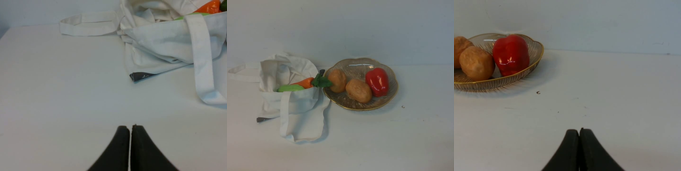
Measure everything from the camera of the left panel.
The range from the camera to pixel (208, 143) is 259 mm.
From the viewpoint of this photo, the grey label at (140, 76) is 360 mm away.
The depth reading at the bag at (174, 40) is 354 mm.
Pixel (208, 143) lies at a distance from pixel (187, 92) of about 94 mm.
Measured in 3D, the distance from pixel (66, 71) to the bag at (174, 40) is 202 mm.
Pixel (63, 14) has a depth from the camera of 569 mm.
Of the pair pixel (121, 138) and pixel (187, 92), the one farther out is pixel (187, 92).
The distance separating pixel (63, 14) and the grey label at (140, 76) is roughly 322 mm.
